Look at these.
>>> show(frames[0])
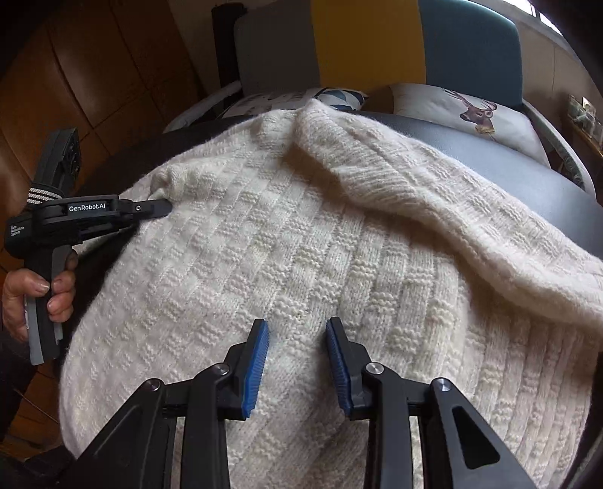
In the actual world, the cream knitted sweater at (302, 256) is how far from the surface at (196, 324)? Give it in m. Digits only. 0.079
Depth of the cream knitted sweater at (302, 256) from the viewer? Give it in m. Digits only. 0.143
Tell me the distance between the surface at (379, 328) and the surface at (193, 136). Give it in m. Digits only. 0.463
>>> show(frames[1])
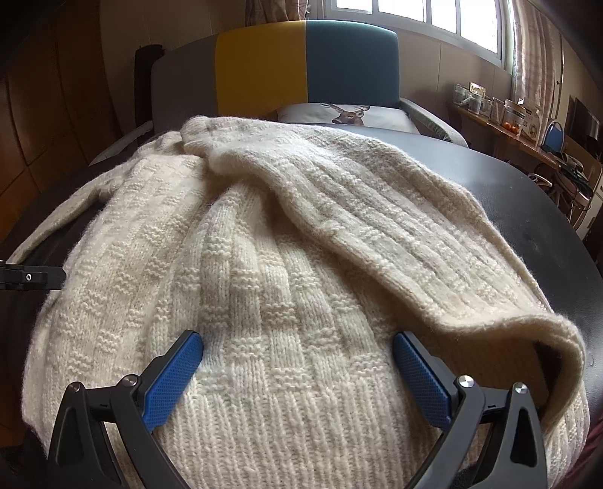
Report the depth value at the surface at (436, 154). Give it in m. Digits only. 0.297
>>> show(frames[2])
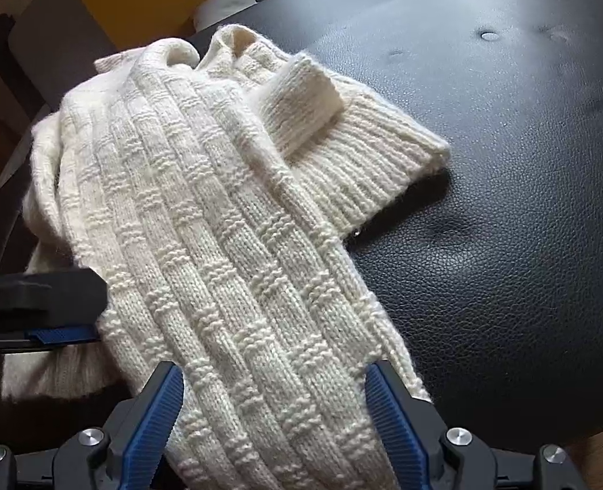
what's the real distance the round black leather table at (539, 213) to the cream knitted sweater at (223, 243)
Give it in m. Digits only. 0.154
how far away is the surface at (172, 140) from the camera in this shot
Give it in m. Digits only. 0.191
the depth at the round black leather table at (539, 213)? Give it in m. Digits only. 0.141
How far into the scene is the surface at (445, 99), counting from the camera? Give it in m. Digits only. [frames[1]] 0.836
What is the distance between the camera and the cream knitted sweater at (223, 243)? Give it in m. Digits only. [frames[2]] 0.166
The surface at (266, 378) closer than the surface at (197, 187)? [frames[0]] Yes.
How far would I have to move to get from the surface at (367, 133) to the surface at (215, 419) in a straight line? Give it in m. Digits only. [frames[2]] 0.171
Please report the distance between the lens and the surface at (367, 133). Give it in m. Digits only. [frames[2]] 0.196
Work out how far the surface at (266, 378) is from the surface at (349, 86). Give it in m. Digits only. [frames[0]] 0.894
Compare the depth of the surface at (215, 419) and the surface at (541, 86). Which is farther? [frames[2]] surface at (541, 86)
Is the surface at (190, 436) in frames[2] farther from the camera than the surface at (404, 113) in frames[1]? No.
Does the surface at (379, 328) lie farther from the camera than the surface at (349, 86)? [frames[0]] No.
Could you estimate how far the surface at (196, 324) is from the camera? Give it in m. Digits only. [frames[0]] 0.131
